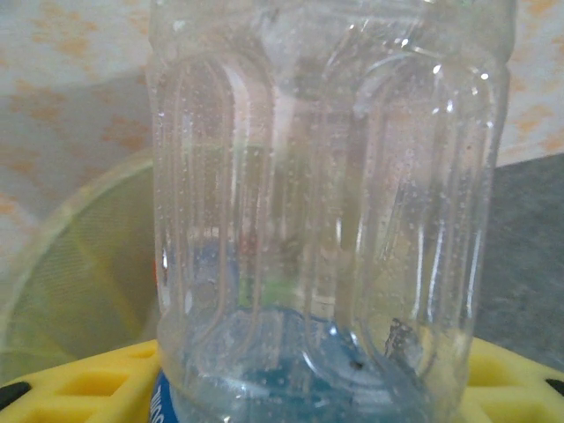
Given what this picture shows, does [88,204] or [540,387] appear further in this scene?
[88,204]

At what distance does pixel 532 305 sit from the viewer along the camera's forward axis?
45.4 centimetres

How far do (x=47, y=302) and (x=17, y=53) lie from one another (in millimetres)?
250

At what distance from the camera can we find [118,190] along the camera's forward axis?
0.961ft

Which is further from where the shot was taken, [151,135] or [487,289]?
[487,289]

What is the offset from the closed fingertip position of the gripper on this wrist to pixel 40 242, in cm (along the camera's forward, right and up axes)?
(16.3, -17.9, 1.2)

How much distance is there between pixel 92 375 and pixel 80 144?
423 mm

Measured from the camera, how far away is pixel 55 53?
1.111 feet

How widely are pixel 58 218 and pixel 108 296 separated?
0.278 feet

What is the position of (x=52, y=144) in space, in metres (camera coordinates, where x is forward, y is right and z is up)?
(0.418, -0.274, 0.082)

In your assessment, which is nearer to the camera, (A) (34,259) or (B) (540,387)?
(B) (540,387)

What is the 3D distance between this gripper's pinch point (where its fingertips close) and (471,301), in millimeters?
450

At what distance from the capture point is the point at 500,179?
0.582 meters

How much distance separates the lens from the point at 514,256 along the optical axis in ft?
1.631

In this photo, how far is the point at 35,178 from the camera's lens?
0.451 meters

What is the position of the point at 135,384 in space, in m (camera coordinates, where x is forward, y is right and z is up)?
(0.067, -0.028, -0.033)

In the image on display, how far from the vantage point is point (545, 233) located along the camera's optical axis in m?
0.513

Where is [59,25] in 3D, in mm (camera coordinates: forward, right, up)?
(321, -204, 174)

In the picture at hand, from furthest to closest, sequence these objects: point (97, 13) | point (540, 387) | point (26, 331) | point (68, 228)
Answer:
point (97, 13)
point (68, 228)
point (26, 331)
point (540, 387)

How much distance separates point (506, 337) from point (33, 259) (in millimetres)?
518

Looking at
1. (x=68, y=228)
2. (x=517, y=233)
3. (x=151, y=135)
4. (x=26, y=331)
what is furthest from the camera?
(x=517, y=233)

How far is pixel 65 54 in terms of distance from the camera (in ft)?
1.119

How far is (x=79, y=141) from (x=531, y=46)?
0.570 meters

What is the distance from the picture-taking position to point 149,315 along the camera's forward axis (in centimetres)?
35.5

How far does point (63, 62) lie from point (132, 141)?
0.370 feet

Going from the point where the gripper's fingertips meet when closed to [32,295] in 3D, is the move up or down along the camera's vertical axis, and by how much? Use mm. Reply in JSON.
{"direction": "down", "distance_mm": 24}

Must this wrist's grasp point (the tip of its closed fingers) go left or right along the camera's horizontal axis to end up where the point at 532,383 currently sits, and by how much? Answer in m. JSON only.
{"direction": "right", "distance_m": 0.043}
